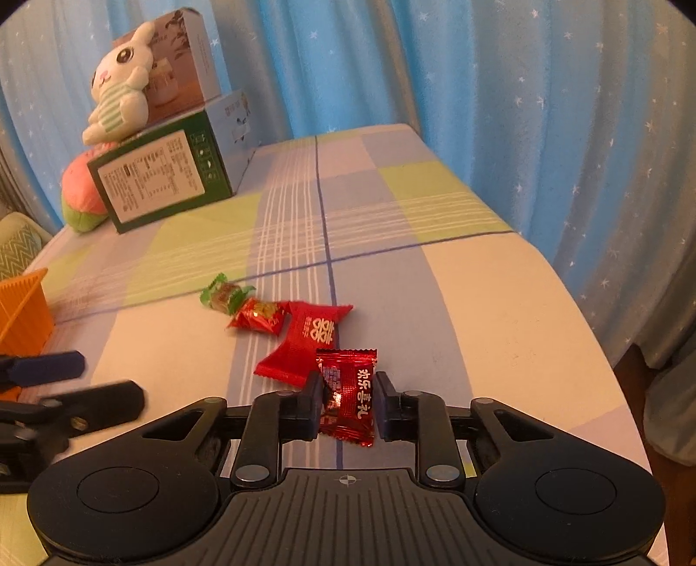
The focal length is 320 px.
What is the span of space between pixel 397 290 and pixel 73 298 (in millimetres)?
402

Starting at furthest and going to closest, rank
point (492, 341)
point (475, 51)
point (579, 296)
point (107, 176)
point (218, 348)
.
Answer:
point (579, 296) > point (475, 51) > point (107, 176) > point (218, 348) > point (492, 341)

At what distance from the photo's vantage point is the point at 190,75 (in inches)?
15.05

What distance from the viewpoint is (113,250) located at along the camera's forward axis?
0.37 metres

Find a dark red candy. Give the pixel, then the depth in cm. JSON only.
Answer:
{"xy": [348, 387], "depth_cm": 14.7}

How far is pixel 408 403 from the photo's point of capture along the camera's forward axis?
0.320 feet

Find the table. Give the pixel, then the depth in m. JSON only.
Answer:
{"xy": [478, 304], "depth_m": 0.213}

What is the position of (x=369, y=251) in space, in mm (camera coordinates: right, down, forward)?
(19, -42, 272)

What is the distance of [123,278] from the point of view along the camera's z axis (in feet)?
1.03

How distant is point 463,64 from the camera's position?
1.615 ft

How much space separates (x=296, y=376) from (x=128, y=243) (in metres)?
0.36

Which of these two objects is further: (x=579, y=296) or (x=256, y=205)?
(x=579, y=296)

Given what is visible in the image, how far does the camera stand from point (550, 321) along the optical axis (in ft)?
0.63

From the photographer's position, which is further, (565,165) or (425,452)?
(565,165)

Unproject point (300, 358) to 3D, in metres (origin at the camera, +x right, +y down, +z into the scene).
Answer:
(-0.027, 0.034, 0.187)

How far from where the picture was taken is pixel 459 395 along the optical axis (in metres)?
0.17

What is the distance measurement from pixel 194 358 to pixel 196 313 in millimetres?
49

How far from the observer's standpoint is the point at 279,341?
0.22 metres

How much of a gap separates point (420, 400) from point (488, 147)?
68.9cm
